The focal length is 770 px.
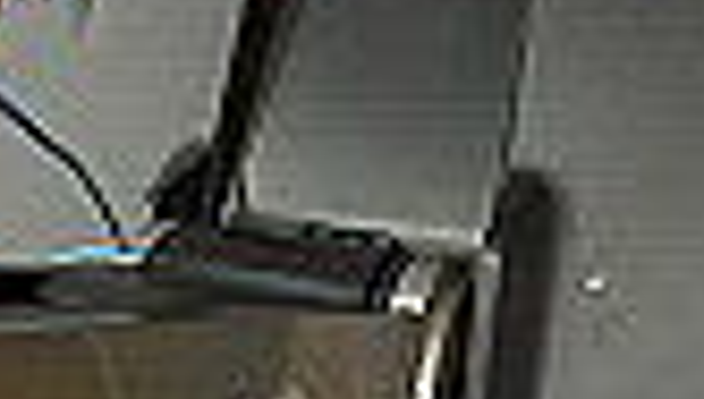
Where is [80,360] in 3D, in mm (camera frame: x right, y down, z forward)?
(-58, 35, 170)

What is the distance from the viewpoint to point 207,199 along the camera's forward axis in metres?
0.495

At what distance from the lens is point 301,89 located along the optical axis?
509mm

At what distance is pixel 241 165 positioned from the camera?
510mm

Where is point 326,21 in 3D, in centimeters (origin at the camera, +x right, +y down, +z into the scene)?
(-1.6, -11.9, 51.4)

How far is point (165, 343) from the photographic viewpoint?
0.195 m

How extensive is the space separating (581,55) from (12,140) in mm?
394

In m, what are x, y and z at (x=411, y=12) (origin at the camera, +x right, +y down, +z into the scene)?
(0.039, -0.121, 0.494)

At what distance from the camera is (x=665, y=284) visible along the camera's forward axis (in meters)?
0.374

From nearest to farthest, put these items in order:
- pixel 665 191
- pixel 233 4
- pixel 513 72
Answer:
pixel 665 191
pixel 513 72
pixel 233 4

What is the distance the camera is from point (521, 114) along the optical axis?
0.415m

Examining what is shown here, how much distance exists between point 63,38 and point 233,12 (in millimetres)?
133

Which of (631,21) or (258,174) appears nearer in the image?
(631,21)

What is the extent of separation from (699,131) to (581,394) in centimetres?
14.8

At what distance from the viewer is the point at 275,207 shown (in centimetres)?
49.5

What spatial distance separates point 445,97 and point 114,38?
0.239 m

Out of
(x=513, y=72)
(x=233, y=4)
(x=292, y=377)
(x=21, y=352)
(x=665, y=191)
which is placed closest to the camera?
(x=21, y=352)

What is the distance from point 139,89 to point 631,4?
0.318 meters

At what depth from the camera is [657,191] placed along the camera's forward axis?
0.385 meters

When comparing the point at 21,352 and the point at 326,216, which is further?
the point at 326,216

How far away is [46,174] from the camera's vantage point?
21.35 inches

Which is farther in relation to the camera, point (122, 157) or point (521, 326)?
point (122, 157)

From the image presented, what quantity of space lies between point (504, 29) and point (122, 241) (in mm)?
276
